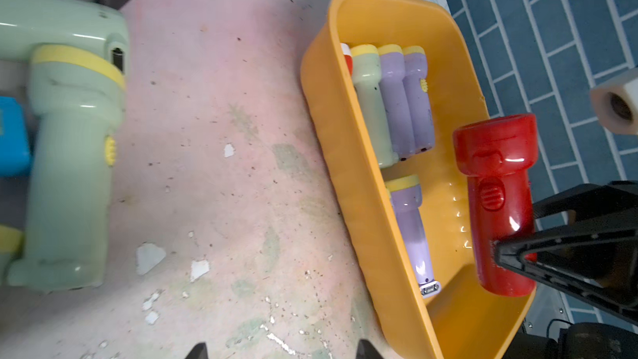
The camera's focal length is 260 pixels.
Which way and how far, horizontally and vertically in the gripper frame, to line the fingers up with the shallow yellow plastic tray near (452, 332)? Right by 0.191 m; down by 0.171 m
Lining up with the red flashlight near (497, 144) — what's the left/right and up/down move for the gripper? Right by 0.150 m; up by 0.035 m
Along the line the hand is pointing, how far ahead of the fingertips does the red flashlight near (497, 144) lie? 0.115 m
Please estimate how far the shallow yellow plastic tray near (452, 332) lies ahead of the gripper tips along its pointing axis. 0.133 m
